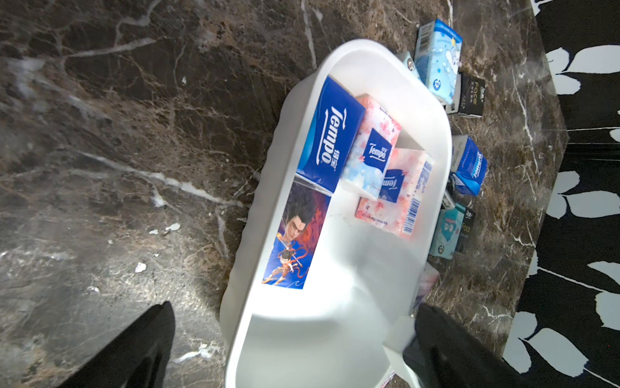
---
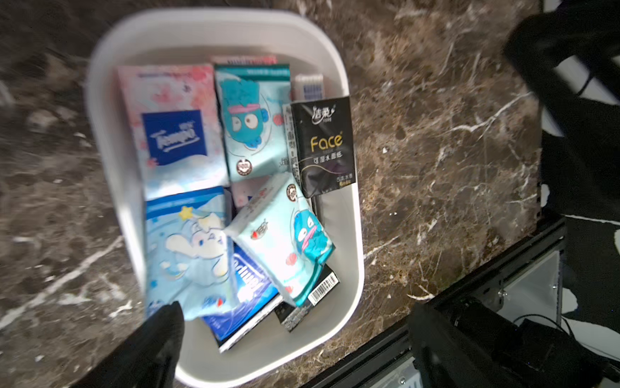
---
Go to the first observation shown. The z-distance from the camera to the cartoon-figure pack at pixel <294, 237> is 177 mm.
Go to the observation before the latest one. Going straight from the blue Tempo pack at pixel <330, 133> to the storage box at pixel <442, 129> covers 108 mm.
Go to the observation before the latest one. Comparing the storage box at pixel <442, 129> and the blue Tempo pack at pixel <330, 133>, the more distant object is the storage box.
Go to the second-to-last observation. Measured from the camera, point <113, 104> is 133 mm away.
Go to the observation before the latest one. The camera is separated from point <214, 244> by 179 mm.
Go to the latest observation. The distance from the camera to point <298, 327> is 222 mm.
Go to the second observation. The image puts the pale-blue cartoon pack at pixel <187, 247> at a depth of 143 mm.
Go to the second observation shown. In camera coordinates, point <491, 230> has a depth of 409 mm.
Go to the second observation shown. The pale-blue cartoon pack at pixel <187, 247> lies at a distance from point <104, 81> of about 97 mm.
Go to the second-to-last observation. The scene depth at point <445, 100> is 275 mm.
